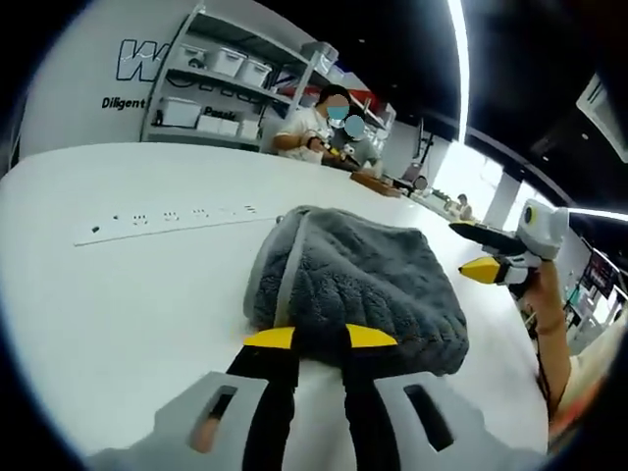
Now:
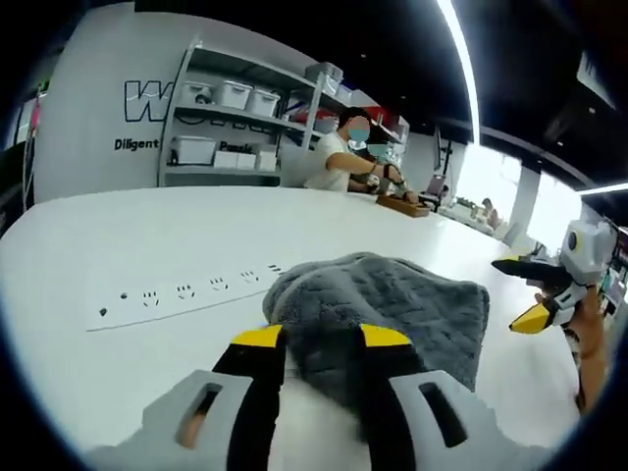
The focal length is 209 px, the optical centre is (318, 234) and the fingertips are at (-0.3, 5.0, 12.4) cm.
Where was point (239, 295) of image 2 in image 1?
[218, 222]
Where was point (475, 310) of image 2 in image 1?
[430, 253]
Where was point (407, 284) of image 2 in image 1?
[367, 236]
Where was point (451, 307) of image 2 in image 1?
[409, 253]
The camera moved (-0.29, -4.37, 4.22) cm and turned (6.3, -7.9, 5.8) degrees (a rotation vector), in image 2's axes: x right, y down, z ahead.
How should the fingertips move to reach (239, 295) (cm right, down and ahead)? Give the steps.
In image 1: (218, 222)
Lens distortion: too large to triangulate
Depth ≈ 21.1 cm
Right of the camera ≈ -8.6 cm
Down from the camera ≈ 6.8 cm
Offset = (right, down, depth) − fingertips = (-8.6, 6.8, 21.1) − (-0.3, 5.0, 12.4) = (-8.3, 1.8, 8.7) cm
Between the fingers? no
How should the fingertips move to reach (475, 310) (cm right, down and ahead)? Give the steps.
In image 1: (430, 253)
Lens distortion: too large to triangulate
Depth ≈ 14.6 cm
Right of the camera ≈ 15.0 cm
Down from the camera ≈ 7.2 cm
Offset = (right, down, depth) − fingertips = (15.0, 7.2, 14.6) − (-0.3, 5.0, 12.4) = (15.3, 2.2, 2.2) cm
Between the fingers? no
